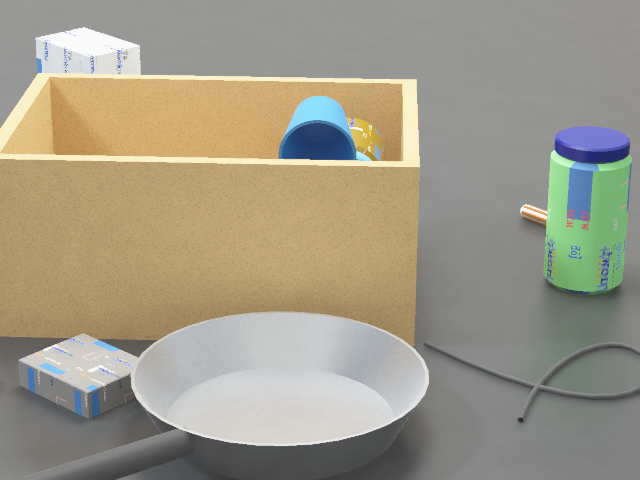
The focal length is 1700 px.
pixel 214,251 z-depth = 1.49 m
the pan at 266,399 camera depth = 1.41 m
pixel 164,379 distance to camera = 1.41 m
the cup at 318,134 observed depth = 1.61 m
